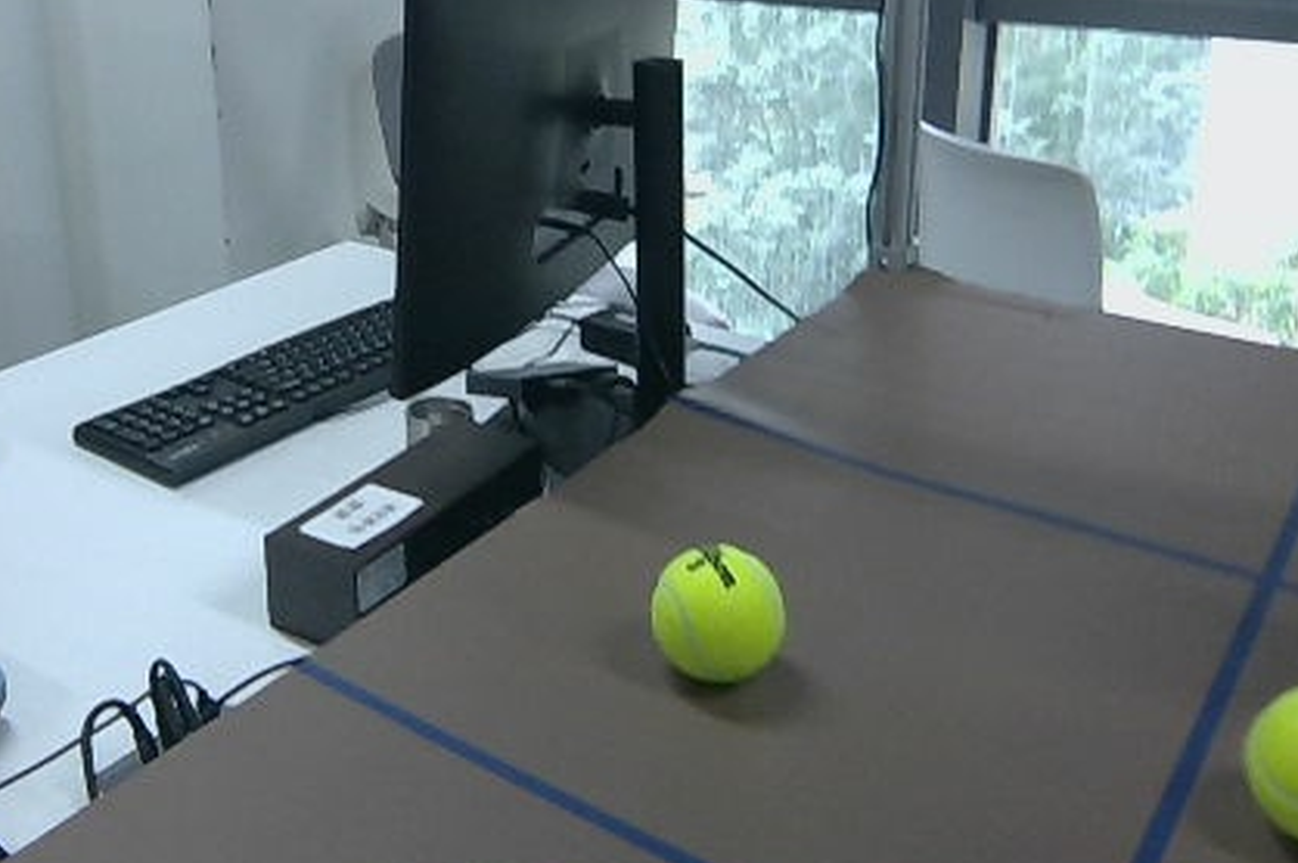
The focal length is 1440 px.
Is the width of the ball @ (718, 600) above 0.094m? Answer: no
